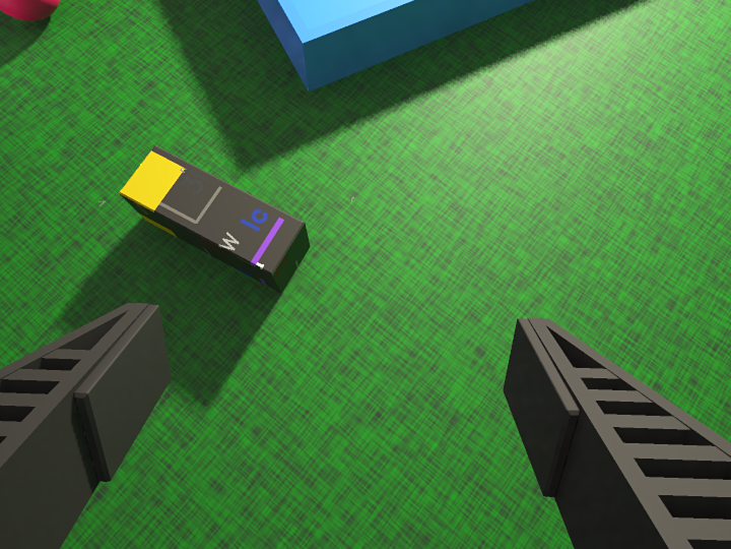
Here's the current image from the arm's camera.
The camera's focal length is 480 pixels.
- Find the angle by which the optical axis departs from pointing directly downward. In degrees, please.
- About 17°
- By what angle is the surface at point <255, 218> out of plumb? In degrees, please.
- About 90°
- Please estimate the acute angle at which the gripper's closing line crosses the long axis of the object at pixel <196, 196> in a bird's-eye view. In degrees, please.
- About 26°
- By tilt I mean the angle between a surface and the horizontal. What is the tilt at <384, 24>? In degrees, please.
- About 90°
